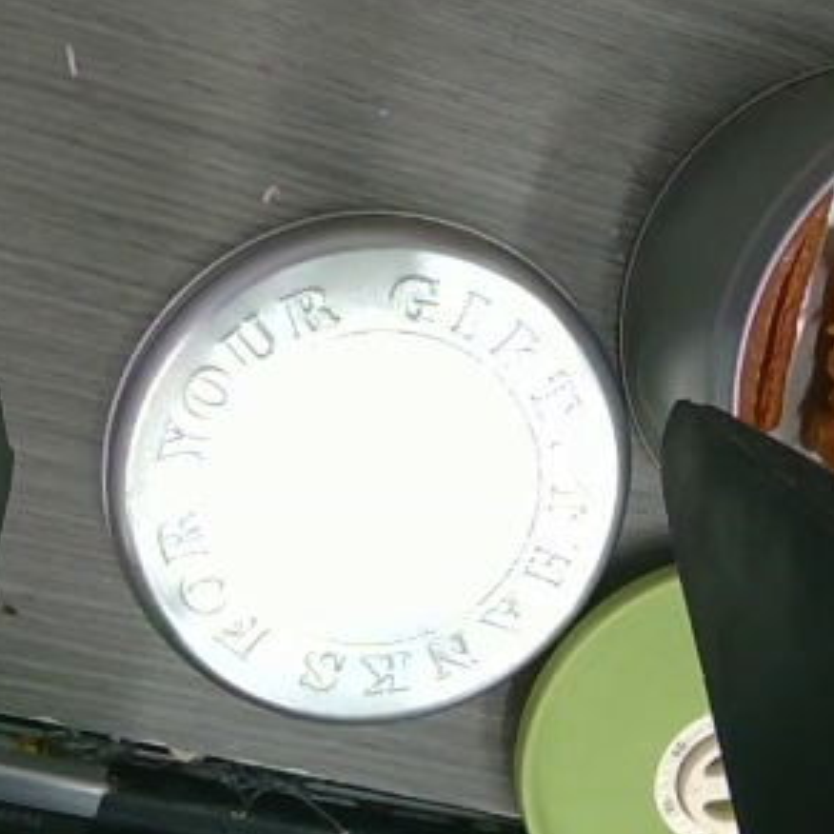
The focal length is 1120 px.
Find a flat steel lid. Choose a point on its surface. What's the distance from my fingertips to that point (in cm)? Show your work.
Where the fingertips would meet: at (331, 418), depth ≈ 14.9 cm
Flat steel lid: at (364, 458), depth ≈ 27.4 cm
Forward = object depth − fingertip depth = 27.4 − 14.9 = 12.5 cm
Right of the fingertips ≈ 0.6 cm
Down from the fingertips ≈ 2.4 cm
Straight-line distance = √(forward² + right² + down²) = √(12.5² + 0.6² + 2.4²) = 12.7 cm
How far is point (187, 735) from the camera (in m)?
0.30
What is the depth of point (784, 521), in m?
0.11
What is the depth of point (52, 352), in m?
0.27
